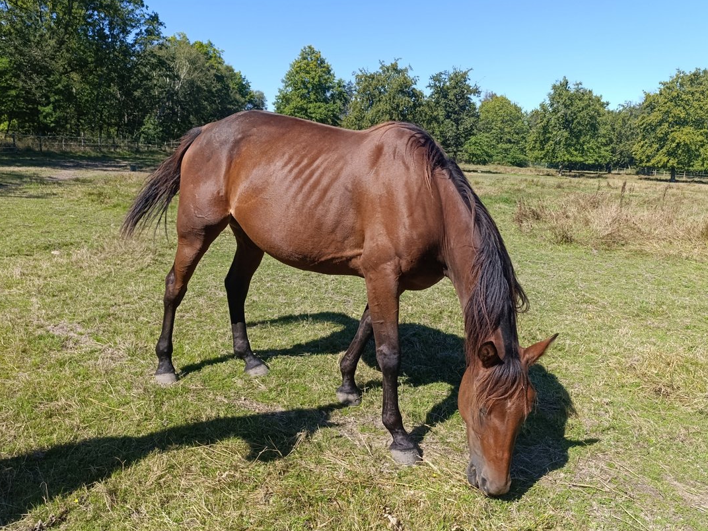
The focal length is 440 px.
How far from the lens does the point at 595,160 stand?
158 ft

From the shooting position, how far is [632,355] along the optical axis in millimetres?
5002

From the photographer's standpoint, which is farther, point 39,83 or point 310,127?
point 39,83

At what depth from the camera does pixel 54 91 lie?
3242 centimetres

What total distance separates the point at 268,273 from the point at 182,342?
3.08 metres

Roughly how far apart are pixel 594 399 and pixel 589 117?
50480 millimetres

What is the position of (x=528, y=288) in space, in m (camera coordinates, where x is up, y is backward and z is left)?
(-0.40, -7.50, -3.02)

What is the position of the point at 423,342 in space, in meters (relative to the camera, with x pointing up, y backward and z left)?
(-0.95, -5.44, -0.87)

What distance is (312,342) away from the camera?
5.38 m

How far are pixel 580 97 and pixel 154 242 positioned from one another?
49.5 meters

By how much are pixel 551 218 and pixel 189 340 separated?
1085cm

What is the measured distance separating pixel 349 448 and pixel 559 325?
3.86 m

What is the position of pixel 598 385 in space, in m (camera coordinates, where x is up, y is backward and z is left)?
(-1.23, -4.44, -2.50)

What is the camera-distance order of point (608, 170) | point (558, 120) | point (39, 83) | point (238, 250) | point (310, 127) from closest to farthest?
point (310, 127)
point (238, 250)
point (39, 83)
point (558, 120)
point (608, 170)

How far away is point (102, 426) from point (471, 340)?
2.92 m

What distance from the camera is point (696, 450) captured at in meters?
3.52

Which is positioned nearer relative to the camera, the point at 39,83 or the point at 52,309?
the point at 52,309

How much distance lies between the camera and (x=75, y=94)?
34182 mm

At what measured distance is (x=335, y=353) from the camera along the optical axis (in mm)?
5105

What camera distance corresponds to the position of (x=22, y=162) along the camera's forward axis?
2356 cm

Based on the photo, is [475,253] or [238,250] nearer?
[475,253]

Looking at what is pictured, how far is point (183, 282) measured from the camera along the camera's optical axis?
448 cm

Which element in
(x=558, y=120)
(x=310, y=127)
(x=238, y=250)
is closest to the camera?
(x=310, y=127)
